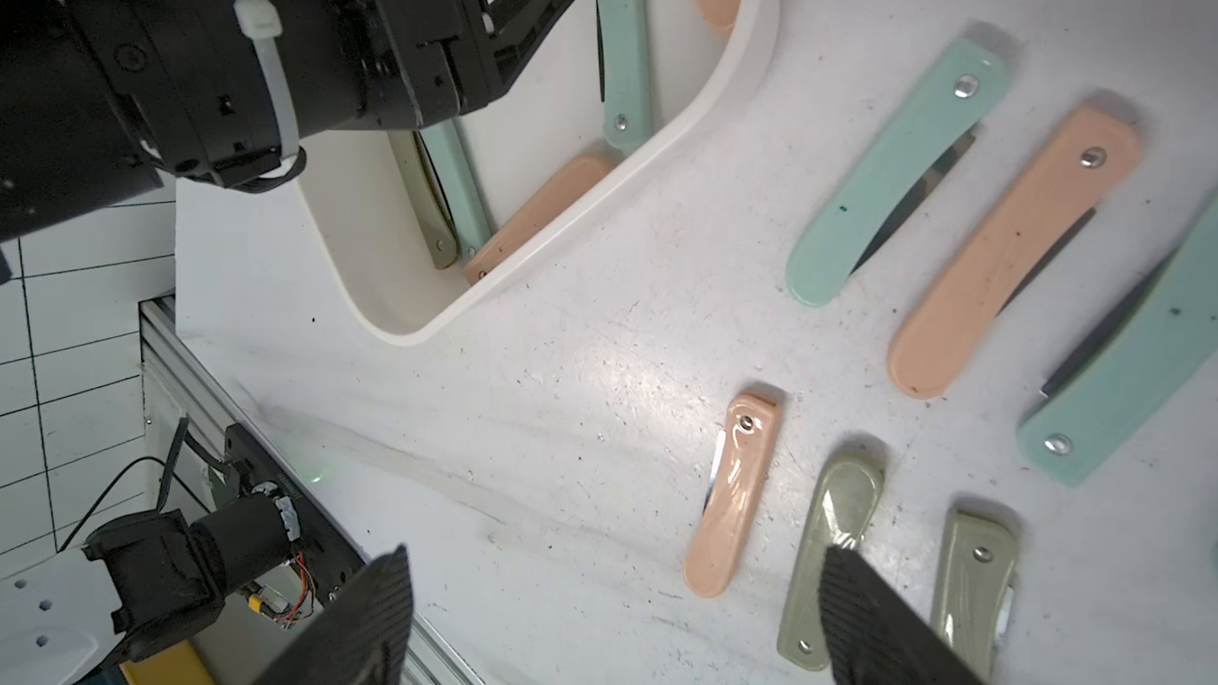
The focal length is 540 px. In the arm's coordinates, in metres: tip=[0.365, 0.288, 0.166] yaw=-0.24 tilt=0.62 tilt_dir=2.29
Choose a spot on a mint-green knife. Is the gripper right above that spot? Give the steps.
Mint-green knife: pixel (623, 21)
Going straight down, the gripper lands at: (795, 369)
Error right in the picture: about -0.077 m
Error up in the picture: about 0.137 m
Picture right, in the arm's axes = (cos(yaw), sin(yaw)) = (cos(-0.24), sin(-0.24)) = (0.971, -0.238)
Picture up, in the arm's axes = (-sin(yaw), cos(yaw)) = (0.238, 0.971)
Move = error right * picture right + error up * picture up = -0.077 * (0.971, -0.238) + 0.137 * (0.238, 0.971) = (-0.042, 0.151) m
Target = tip + move = (0.365, 0.288) + (-0.042, 0.151) = (0.323, 0.439) m
Length of the move = sqrt((-0.042)^2 + 0.151^2) = 0.157 m
Lined up (within 0.02 m)? 0.157 >= 0.02, so no
